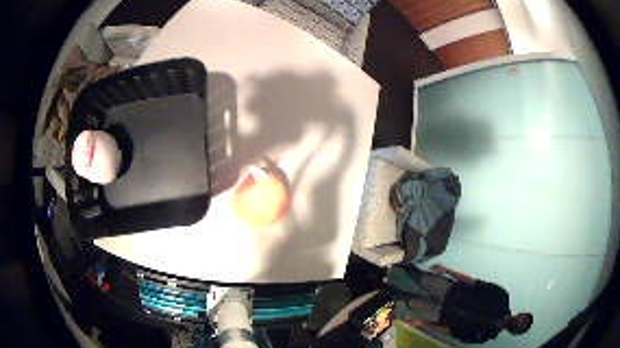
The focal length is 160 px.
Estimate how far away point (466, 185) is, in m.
1.468
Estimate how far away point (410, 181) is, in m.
1.152
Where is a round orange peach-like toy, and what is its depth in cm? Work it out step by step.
Location: (262, 194)
Opposite edges: (261, 166), (261, 225)
Size in the image = 225 - 166 = 59 px
True size: about 11.9 cm
Distance from the camera = focal length * true size / size in the image = 160 * 11.9 / 59 = 32.3 cm
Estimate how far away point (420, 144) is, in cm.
211.5
